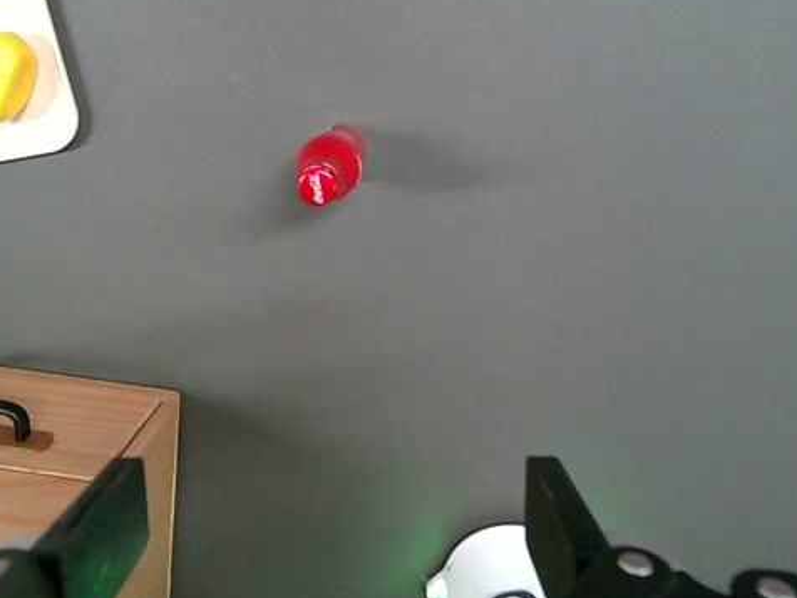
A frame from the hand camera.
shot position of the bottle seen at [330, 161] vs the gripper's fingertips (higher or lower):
higher
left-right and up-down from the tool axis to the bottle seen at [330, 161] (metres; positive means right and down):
-0.020, -0.074
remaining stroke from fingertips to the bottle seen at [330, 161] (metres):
0.324
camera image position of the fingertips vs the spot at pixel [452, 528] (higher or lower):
higher
